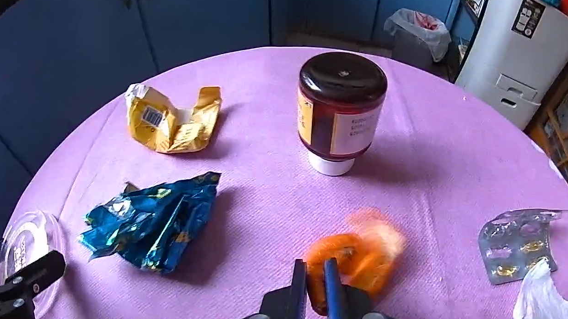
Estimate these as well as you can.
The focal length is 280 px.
yellow packet pixel - (168,122)
purple cloth pixel - (430,168)
true width of the dark jar located at (340,109) - 0.041 m
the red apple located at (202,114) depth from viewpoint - red apple not visible
